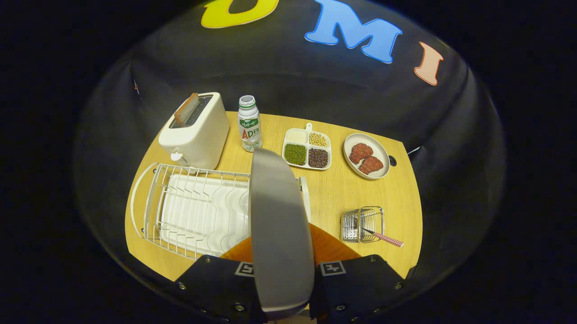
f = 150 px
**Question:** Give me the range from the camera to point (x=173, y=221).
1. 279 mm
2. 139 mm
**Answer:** 1

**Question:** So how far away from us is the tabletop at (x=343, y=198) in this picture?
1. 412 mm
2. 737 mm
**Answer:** 1

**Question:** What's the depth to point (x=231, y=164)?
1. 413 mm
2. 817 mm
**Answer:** 1

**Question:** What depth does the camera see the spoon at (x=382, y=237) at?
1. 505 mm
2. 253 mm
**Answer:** 2

